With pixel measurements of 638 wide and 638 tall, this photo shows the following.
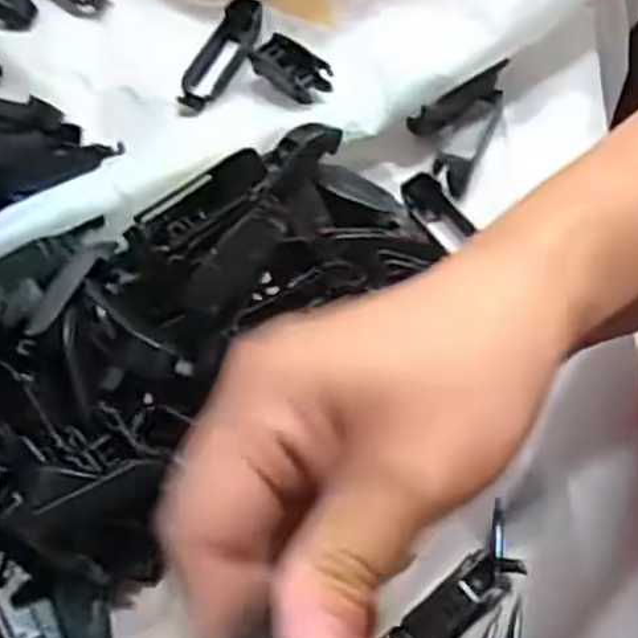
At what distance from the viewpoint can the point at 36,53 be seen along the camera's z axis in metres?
0.418

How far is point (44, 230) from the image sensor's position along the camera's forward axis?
0.353 meters

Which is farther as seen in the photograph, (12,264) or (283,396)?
(12,264)

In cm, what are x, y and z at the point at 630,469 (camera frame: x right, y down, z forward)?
(11.1, 5.4, 31.6)

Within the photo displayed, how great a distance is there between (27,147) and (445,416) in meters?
0.255

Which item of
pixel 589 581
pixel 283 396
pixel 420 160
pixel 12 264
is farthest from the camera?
pixel 420 160

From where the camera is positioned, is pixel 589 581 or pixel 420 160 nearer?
pixel 589 581

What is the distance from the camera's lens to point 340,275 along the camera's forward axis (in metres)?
0.335

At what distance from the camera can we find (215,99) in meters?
0.399

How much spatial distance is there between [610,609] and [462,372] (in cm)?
15.1

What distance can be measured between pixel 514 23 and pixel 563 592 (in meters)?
0.222

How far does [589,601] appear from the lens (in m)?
0.302

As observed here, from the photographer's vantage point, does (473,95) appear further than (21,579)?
Yes

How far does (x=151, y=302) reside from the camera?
0.340 m

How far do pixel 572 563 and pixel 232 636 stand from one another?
0.523 feet

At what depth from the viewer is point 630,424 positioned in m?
0.322

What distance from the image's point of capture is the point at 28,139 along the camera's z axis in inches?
15.17

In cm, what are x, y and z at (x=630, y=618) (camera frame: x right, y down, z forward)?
(10.5, 10.1, 29.8)

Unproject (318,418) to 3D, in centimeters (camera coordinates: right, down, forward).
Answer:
(0.0, 2.1, 19.2)

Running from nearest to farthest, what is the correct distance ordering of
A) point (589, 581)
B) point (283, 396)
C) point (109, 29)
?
point (283, 396), point (589, 581), point (109, 29)

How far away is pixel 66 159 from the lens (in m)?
0.383

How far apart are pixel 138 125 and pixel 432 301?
8.88 inches

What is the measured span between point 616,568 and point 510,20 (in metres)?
0.217
